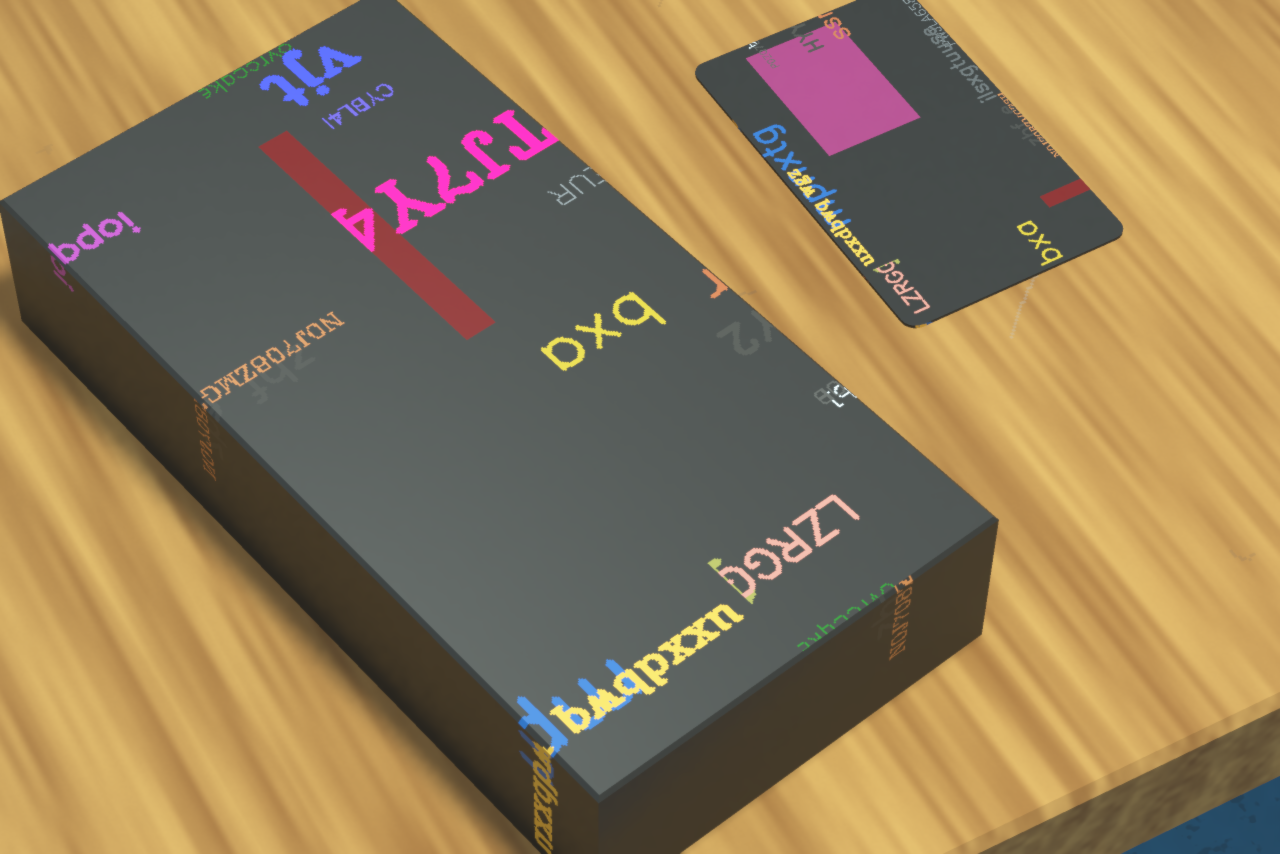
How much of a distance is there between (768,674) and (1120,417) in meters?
0.120

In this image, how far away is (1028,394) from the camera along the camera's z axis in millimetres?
667

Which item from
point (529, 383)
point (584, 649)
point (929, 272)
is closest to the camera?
point (584, 649)

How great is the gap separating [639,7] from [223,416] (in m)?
0.169

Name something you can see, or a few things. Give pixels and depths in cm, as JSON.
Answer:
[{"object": "card", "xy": [908, 156], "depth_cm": 70.8}]

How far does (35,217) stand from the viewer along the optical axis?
2.118 feet

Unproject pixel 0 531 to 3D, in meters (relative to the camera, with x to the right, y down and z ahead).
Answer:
(-0.122, 0.020, 0.643)

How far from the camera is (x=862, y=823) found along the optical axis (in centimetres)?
60.3

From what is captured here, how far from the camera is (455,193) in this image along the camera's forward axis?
0.651 m

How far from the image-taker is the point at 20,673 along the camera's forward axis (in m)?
0.622

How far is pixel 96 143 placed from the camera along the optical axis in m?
0.709

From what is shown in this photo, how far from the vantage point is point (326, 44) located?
0.676 m

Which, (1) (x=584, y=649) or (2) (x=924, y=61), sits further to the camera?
(2) (x=924, y=61)

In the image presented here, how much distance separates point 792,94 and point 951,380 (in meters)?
0.084

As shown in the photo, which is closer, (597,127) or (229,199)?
(229,199)

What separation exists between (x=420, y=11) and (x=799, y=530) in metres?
0.190

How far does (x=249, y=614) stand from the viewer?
0.631m

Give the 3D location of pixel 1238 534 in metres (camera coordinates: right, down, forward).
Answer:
(0.114, 0.021, 0.646)
